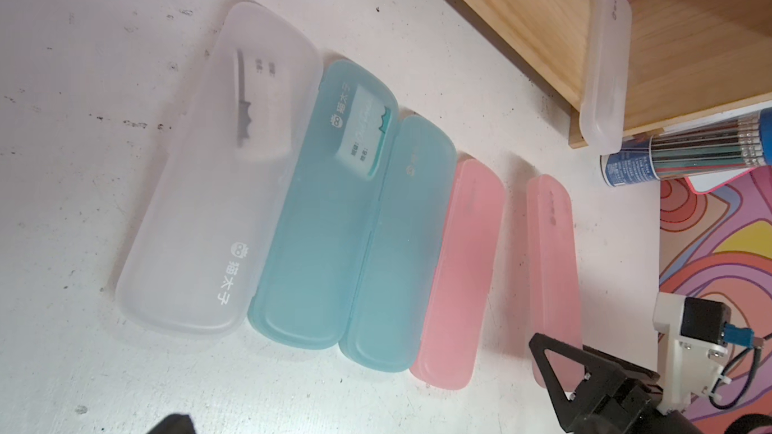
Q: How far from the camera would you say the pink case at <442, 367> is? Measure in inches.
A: I'd say 14.0 in.
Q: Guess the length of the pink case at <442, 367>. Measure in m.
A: Roughly 0.219 m at its longest.
